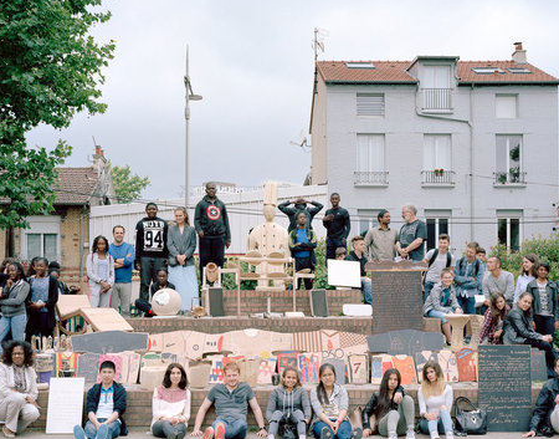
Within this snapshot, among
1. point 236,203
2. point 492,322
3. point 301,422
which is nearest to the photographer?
point 301,422

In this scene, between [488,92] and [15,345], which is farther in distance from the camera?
[488,92]

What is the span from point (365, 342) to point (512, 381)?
2.65 meters

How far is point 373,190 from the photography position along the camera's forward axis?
1217 inches

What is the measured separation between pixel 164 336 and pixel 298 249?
152 inches

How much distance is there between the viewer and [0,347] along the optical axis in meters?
10.5

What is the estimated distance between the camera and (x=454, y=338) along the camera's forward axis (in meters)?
12.0

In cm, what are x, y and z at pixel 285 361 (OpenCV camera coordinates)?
(8, 197, 981)

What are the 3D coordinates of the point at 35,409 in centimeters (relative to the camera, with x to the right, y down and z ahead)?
(-303, 237, 891)

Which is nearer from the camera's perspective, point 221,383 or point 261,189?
point 221,383

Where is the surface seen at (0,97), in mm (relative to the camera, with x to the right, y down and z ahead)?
(-5517, -2407, 14389)

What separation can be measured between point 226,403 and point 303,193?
2002 centimetres

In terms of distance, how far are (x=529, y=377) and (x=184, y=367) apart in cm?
448

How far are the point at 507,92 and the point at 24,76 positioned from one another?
23.1m

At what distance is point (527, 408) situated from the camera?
29.2 feet

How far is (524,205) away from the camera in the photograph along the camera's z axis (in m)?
31.1

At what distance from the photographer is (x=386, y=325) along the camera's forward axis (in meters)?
12.5

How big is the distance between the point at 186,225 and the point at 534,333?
6917 millimetres

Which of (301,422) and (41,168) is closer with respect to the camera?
(301,422)

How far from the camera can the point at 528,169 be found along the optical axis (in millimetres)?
31224

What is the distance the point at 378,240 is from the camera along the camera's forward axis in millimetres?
13961

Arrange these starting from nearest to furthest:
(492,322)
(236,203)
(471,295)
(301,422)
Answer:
(301,422) → (492,322) → (471,295) → (236,203)

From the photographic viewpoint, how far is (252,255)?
13.9 metres
